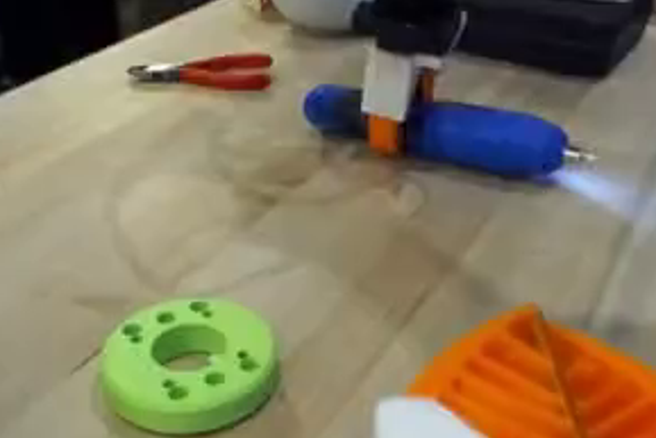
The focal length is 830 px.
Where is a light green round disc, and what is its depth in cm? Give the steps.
Pixel: (203, 330)
Opposite edges: (101, 367), (278, 367)
Apparent size = 278 - 101 = 177 px
Real size ≈ 8.7 cm
Distance = focal length * real size / apparent size = 830 * 8.7 / 177 = 40.8 cm
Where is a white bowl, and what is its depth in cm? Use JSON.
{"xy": [309, 1], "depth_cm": 83.3}
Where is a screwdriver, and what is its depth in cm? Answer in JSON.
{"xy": [507, 144], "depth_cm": 59.0}
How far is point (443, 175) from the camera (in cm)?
61.6
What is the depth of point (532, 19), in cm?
77.9
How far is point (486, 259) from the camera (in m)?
0.52
